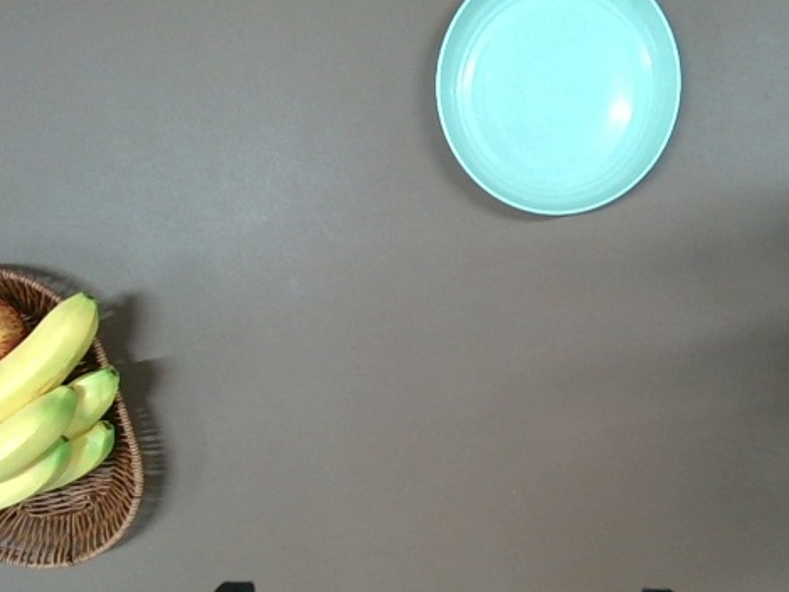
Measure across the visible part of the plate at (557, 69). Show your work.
Actual span ≈ 19.8 cm
Edge pixels: (436, 91), (678, 91)
Span in pixels = 678 - 436 = 242 px
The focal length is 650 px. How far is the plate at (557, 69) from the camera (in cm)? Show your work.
Distance = focal length · actual span / span in pixels = 650 · 19.8 / 242 = 53.2 cm
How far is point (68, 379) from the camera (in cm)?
57.0
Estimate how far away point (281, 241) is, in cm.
56.8
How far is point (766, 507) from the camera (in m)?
0.646
